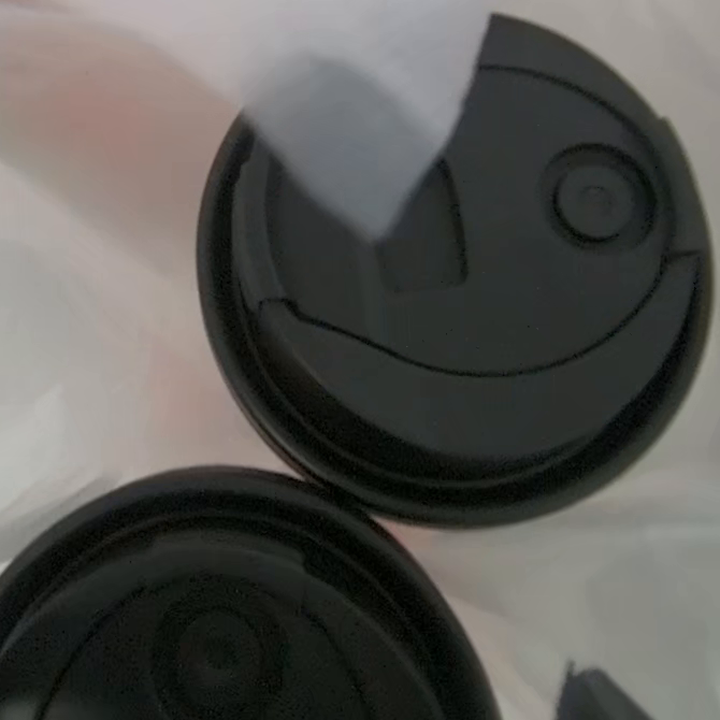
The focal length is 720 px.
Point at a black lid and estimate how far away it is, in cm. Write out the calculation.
Position in the image: (463, 363)
Edges: (230, 384), (696, 193)
Apparent size = sqrt((696 - 230)^2 + (384 - 193)^2) = 504 px
Physical size: about 8.7 cm
Distance = focal length * physical size / apparent size = 720 * 8.7 / 504 = 12.4 cm
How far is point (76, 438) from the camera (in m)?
0.30
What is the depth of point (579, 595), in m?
0.27
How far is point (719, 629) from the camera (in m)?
0.26
